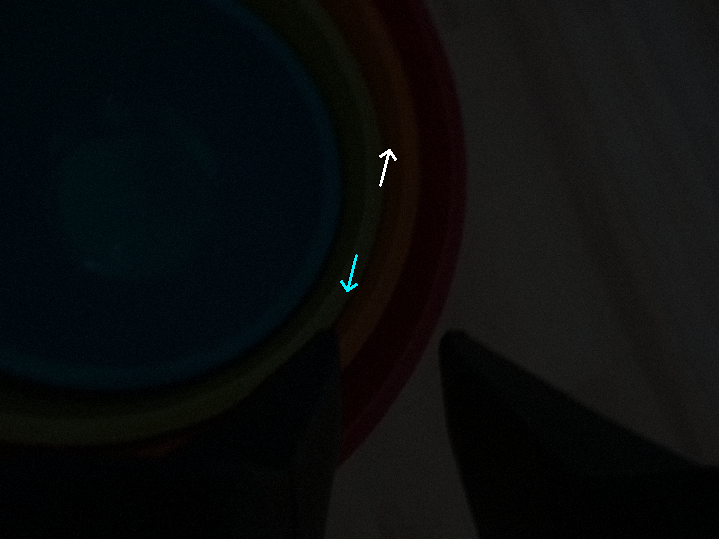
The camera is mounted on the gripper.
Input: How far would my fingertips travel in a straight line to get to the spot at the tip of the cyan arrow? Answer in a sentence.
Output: Measured at the fingertips, my distance to the spot at the tip of the cyan arrow is 0.072m.
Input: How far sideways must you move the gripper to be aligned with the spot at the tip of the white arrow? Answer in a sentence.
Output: The left-right offset of the spot at the tip of the white arrow with respect to the end effector is 0.008m to the right.
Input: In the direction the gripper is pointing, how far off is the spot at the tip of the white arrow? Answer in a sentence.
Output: Depth-wise, along the approach, the spot at the tip of the white arrow lies in front of the fingers by 0.101m.
